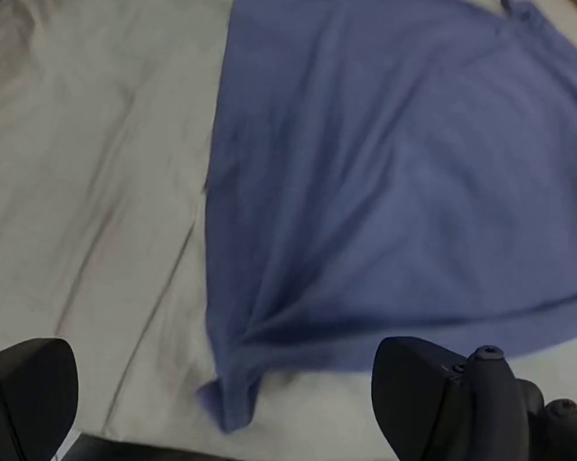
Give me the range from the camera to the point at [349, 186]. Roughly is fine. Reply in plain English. In camera coordinates, the point at [349, 186] has a depth of 0.22 m.
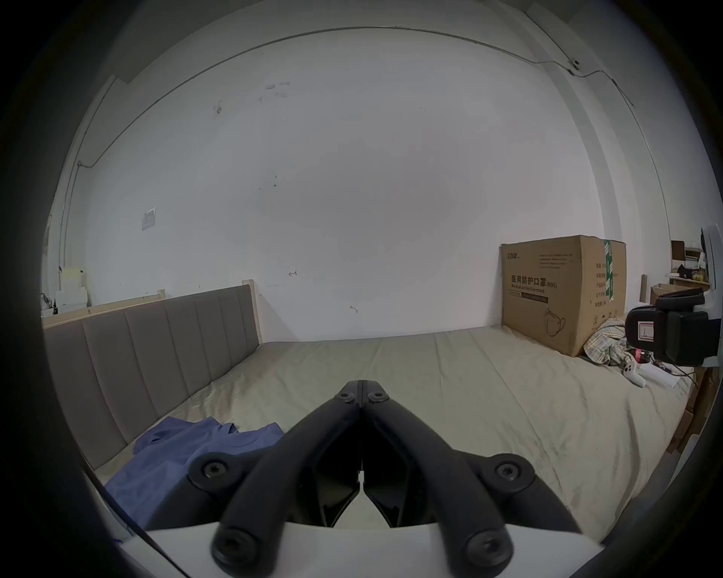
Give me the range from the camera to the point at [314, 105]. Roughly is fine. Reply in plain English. In camera coordinates, the point at [314, 105] has a depth of 1.04 m.
